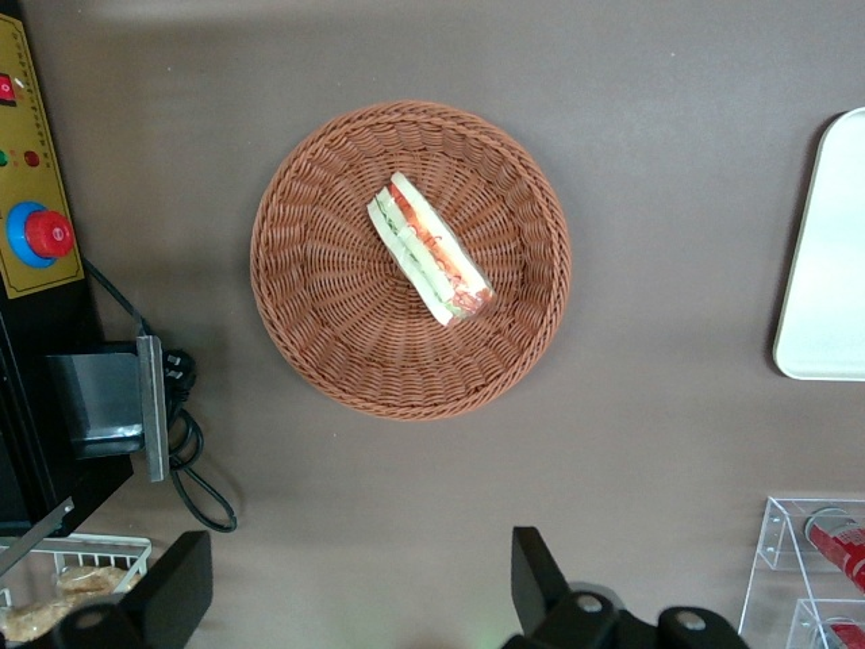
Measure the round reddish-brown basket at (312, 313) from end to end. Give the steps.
Actual size ~ 29.1 cm
Endpoints: (256, 300), (566, 222)
Apparent size = sqrt((566 - 256)**2 + (300 - 222)**2) = 320 px
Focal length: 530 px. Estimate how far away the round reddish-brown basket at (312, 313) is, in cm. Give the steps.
Distance from the camera = focal length * actual size / apparent size = 530 * 29.1 / 320 = 48.2 cm
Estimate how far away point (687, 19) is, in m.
0.461
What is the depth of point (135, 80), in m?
0.485
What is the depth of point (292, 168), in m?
0.450
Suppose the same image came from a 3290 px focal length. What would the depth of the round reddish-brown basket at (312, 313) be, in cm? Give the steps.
Distance from the camera = focal length * actual size / apparent size = 3290 * 29.1 / 320 = 299.2 cm
